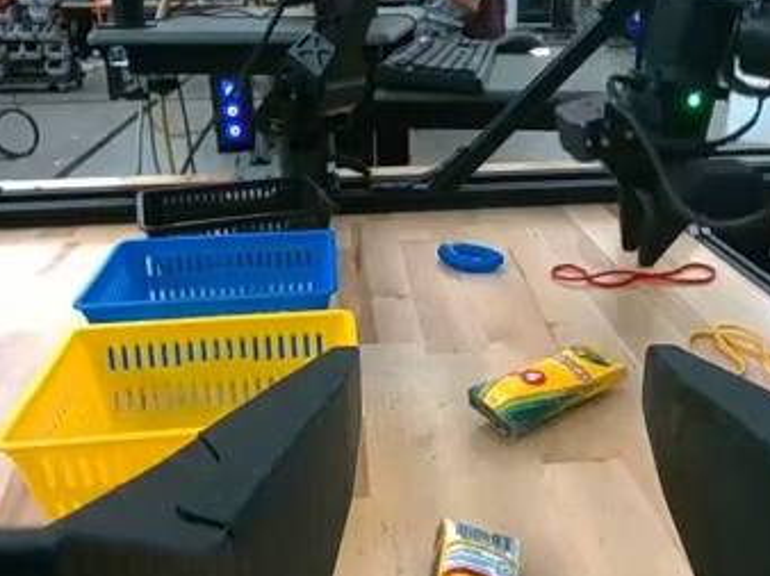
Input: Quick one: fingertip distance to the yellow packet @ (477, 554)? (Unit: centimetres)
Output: 20.5
